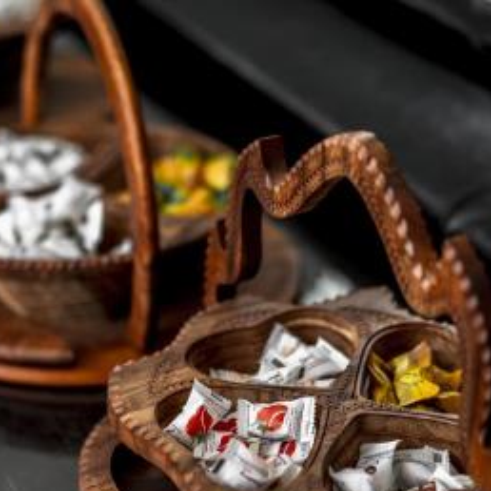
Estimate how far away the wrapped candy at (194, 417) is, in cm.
111.7
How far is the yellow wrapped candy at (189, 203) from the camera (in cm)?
147.2
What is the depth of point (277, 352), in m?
1.188
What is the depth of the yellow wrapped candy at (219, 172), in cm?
151.0
